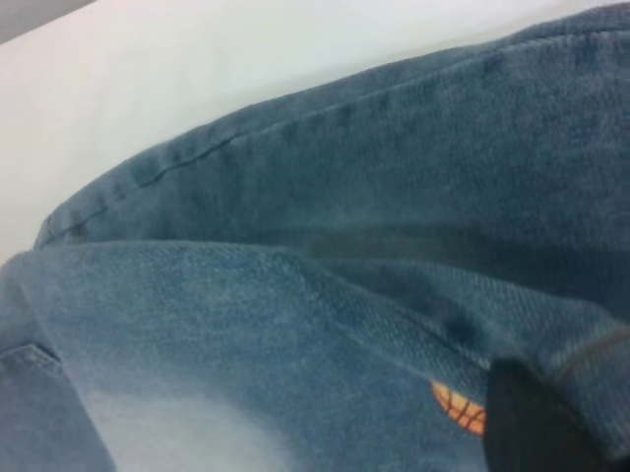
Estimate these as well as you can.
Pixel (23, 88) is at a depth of 0.465 m.
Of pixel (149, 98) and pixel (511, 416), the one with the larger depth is pixel (149, 98).
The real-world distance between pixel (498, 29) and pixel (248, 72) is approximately 0.131 m.
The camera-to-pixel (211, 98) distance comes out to 0.321 m.
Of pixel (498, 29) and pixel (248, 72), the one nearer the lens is pixel (498, 29).
